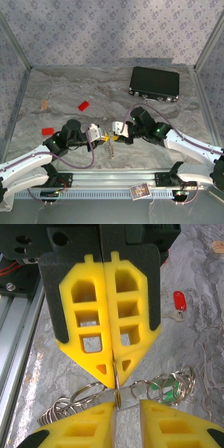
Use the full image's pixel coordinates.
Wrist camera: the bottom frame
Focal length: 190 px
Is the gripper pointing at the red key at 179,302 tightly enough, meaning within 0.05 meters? No.
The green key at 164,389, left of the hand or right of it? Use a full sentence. To bring the tool in line with the green key at 164,389, nudge it right.
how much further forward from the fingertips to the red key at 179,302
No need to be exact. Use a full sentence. Depth-wise, along the approach, the red key at 179,302 lies in front of the fingers by 0.28 meters.
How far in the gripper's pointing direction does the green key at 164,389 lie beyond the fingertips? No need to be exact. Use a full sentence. Only counting the approach direction, the green key at 164,389 is forward of the fingertip plane by 0.14 meters.
